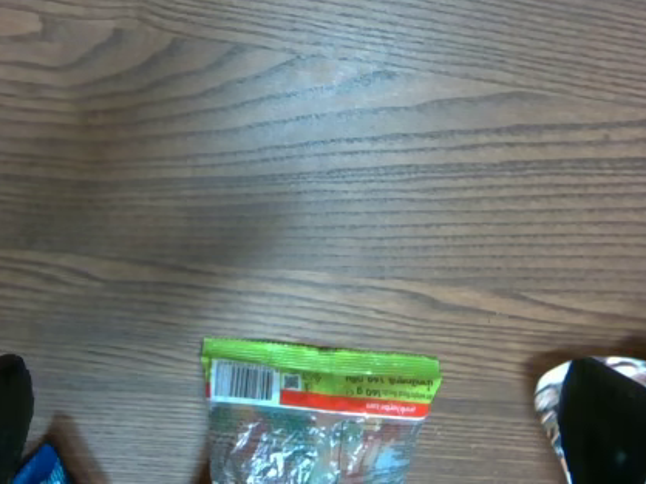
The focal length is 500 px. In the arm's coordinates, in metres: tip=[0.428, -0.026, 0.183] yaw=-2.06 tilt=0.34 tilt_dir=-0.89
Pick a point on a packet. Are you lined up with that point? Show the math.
Packet: at (319, 409)
Where the gripper would land: (239, 219)
Offset right in the picture ≈ 0.041 m
Offset up in the picture ≈ -0.101 m
Picture right, in the arm's axes = (cos(yaw), sin(yaw)) = (cos(-2.06), sin(-2.06)) = (-0.470, -0.883)
Picture up, in the arm's axes = (-sin(yaw), cos(yaw)) = (0.883, -0.470)
Move = offset right * picture right + offset up * picture up = 0.041 * (-0.470, -0.883) + (-0.101) * (0.883, -0.470) = (-0.108, 0.011) m
Target = tip + move = (0.428, -0.026) + (-0.108, 0.011) = (0.320, -0.015) m
Distance to move = sqrt((-0.108)^2 + 0.011^2) = 0.109 m
Lined up (within 0.02 m)? 0.109 >= 0.02, so no
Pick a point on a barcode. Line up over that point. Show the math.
Barcode: at (243, 382)
Where the gripper would land: (239, 219)
Offset right in the picture ≈ 0.001 m
Offset up in the picture ≈ -0.087 m
Picture right, in the arm's axes = (cos(yaw), sin(yaw)) = (cos(-2.06), sin(-2.06)) = (-0.470, -0.883)
Picture up, in the arm's axes = (-sin(yaw), cos(yaw)) = (0.883, -0.470)
Move = offset right * picture right + offset up * picture up = 0.001 * (-0.470, -0.883) + (-0.087) * (0.883, -0.470) = (-0.077, 0.040) m
Target = tip + move = (0.428, -0.026) + (-0.077, 0.040) = (0.351, 0.014) m
Distance to move = sqrt((-0.077)^2 + 0.040^2) = 0.087 m
Lined up before the move (within 0.02 m)? 0.087 >= 0.02, so no
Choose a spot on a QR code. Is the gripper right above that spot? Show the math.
QR code: at (291, 378)
Where the gripper would land: (239, 219)
Offset right in the picture ≈ 0.027 m
Offset up in the picture ≈ -0.087 m
Picture right, in the arm's axes = (cos(yaw), sin(yaw)) = (cos(-2.06), sin(-2.06)) = (-0.470, -0.883)
Picture up, in the arm's axes = (-sin(yaw), cos(yaw)) = (0.883, -0.470)
Move = offset right * picture right + offset up * picture up = 0.027 * (-0.470, -0.883) + (-0.087) * (0.883, -0.470) = (-0.090, 0.017) m
Target = tip + move = (0.428, -0.026) + (-0.090, 0.017) = (0.338, -0.009) m
Distance to move = sqrt((-0.090)^2 + 0.017^2) = 0.092 m
Lined up (within 0.02 m)? 0.092 >= 0.02, so no
